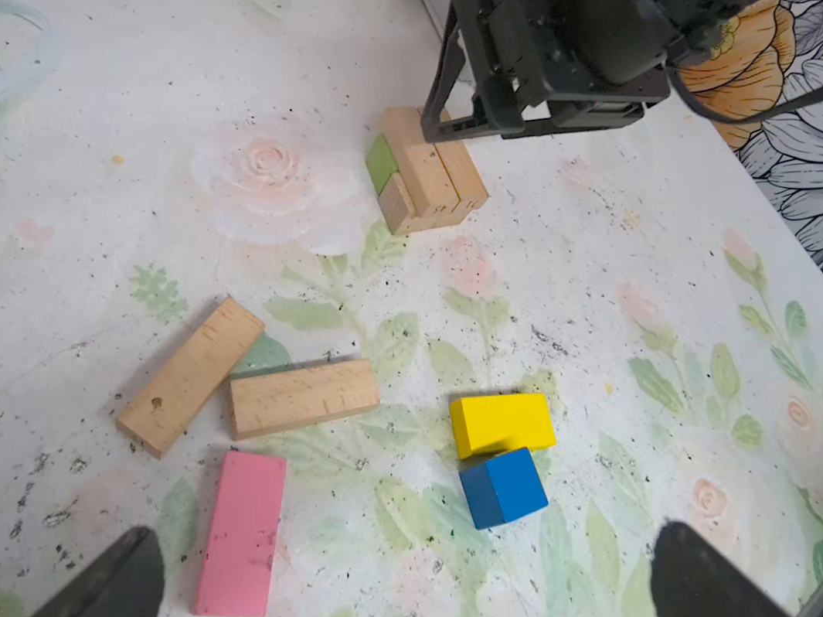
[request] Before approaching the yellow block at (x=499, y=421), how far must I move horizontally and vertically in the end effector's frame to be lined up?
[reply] 5.4 cm to the right, 12.6 cm down.
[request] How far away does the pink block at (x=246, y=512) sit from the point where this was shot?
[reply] 23.0 cm.
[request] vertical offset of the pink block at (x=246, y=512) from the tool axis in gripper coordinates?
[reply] 10.8 cm down.
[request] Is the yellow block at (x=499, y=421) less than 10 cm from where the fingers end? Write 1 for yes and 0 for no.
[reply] 0
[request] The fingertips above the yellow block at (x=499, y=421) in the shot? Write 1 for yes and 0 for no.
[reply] 0.
